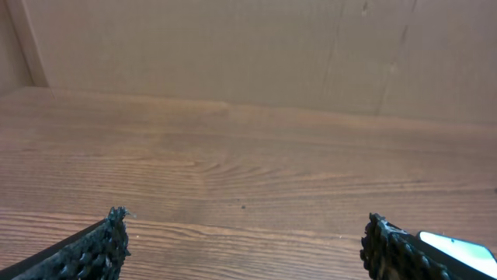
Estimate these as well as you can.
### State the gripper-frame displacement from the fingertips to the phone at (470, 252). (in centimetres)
The arm brings its fingertips to the phone at (470, 252) by translating the gripper 25.1 cm to the right, 16.6 cm down and 12.9 cm forward.

